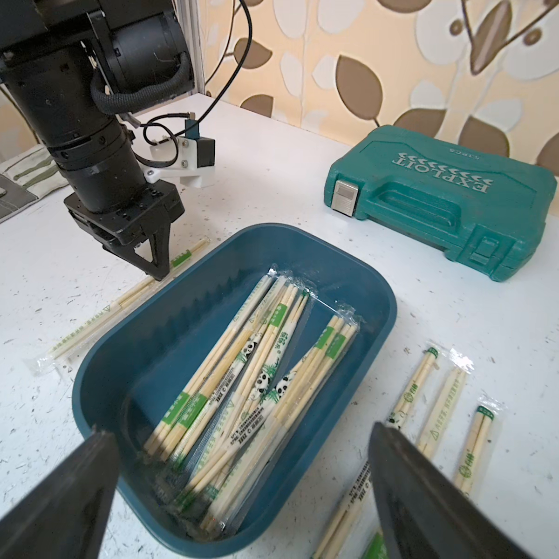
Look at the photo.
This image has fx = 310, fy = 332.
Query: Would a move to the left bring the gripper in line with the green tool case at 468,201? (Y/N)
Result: N
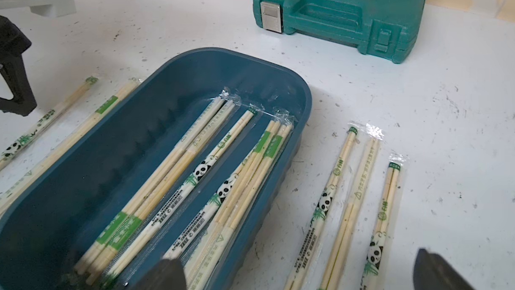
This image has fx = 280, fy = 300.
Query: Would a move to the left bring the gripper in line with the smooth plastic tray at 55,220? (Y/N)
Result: Y
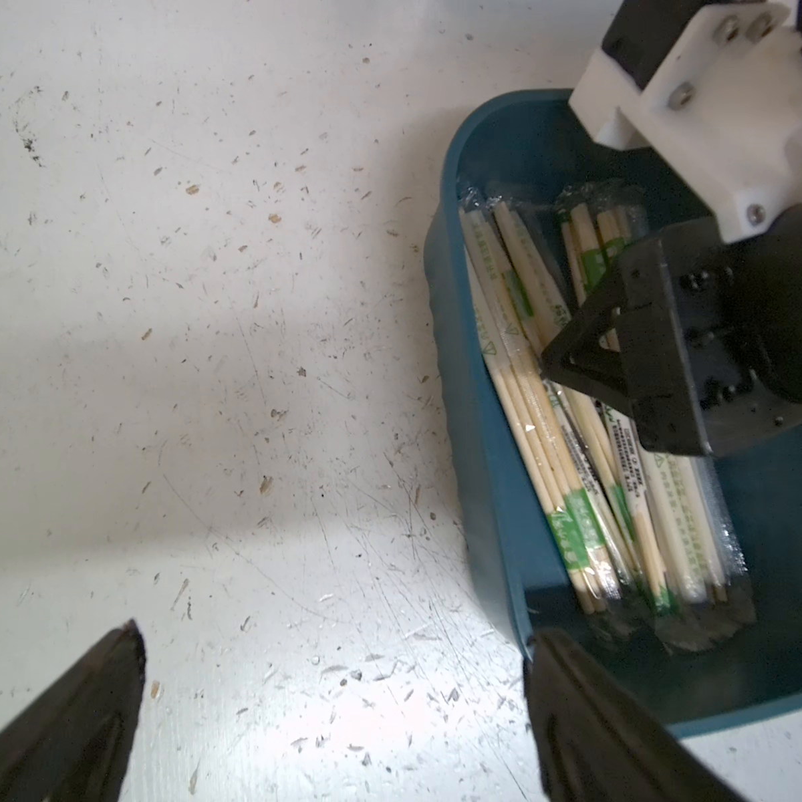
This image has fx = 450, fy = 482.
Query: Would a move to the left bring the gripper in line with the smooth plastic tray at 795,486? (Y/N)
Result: N
